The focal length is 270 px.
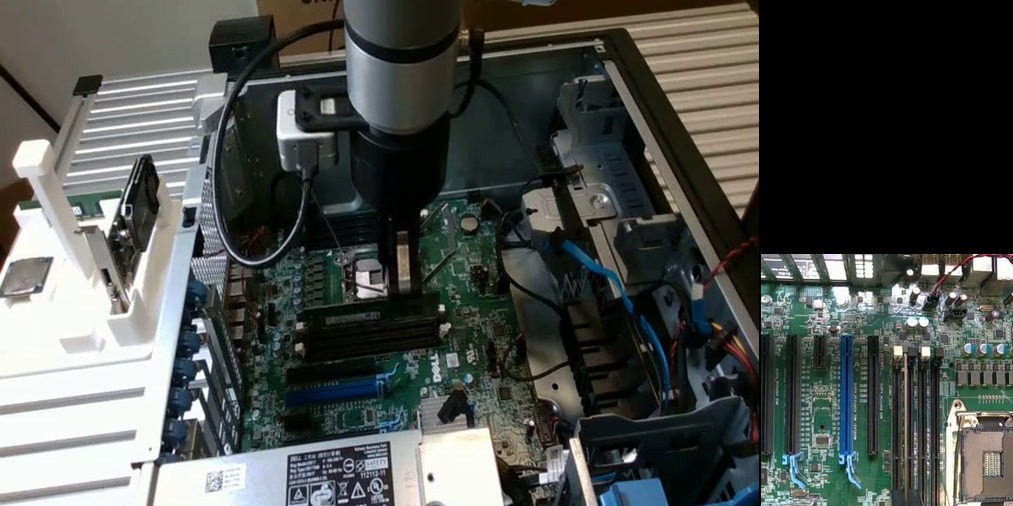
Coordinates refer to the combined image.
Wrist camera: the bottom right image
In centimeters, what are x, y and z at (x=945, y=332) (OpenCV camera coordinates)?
(4.8, -3.9, 22.2)

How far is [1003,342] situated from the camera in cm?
22.4

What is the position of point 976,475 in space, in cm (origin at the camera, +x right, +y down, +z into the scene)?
(7.2, 7.6, 20.9)

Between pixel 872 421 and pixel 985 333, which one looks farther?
pixel 985 333

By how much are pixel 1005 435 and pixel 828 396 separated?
0.145 m

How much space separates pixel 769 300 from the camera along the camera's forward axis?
8.39 inches

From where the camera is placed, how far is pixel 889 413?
0.212 metres

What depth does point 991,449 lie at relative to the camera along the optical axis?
0.213m

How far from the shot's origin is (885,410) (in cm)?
21.2

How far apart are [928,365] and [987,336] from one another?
0.056 m

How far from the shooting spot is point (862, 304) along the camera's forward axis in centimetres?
22.0

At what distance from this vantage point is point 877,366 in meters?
0.210

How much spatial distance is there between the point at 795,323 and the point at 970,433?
0.541 feet

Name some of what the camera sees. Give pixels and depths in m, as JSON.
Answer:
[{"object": "open CPU socket", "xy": [992, 461], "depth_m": 0.212}, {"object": "ram", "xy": [904, 421], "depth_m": 0.204}]

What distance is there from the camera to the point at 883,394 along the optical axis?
0.213m

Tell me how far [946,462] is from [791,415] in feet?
0.414
